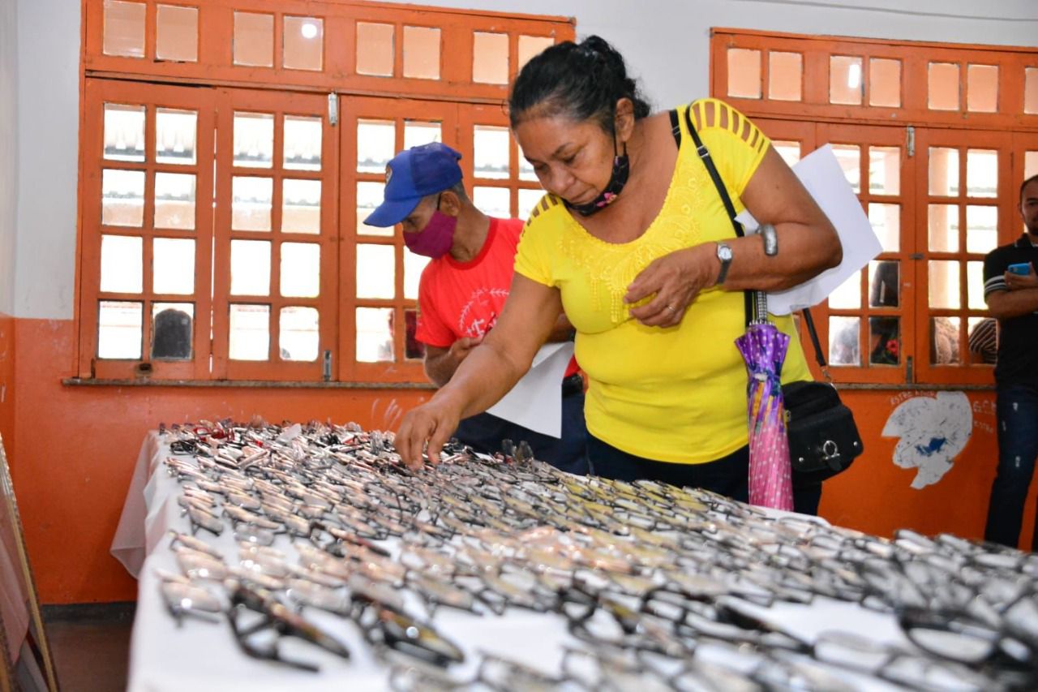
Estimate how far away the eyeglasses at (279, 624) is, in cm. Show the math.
Endpoints: (235, 583), (347, 659)
Physical size: about 11.7 cm
Size in the image = sqrt((347 - 235)^2 + (659 - 583)^2) = 135 px
Focal length: about 940 px
Depth = focal length * physical size / size in the image = 940 * 11.7 / 135 = 81.5 cm
